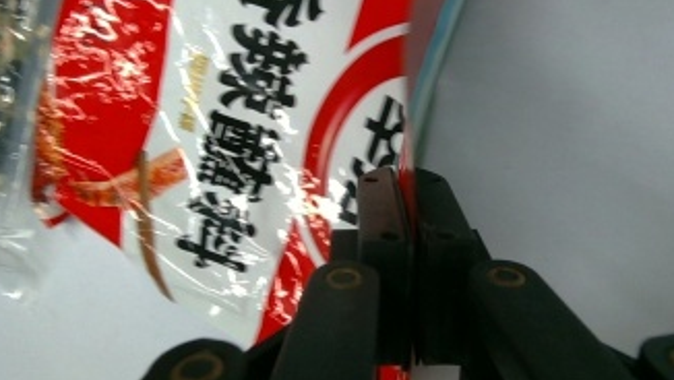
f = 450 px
[request] what is distance of the surface at (x=650, y=168) to the camera
Measure in m.
[reply] 0.110 m.
[request] Is the surface at (x=294, y=106) more than 0.08 m from where the picture was taken? (Y/N)
[reply] Y.
[request] What is the true 3D distance from the surface at (x=294, y=106) to the surface at (x=482, y=308), in m?
[reply] 0.100 m.
[request] How much more distant from the viewpoint is the surface at (x=1, y=36) than the surface at (x=402, y=17), in m?
[reply] 0.065 m.
[request] Is the surface at (x=482, y=308) nearer the camera than the surface at (x=569, y=255) is? (Y/N)
[reply] Y.
[request] What's the distance from my viewpoint to the surface at (x=631, y=226), in m?
[reply] 0.112 m.
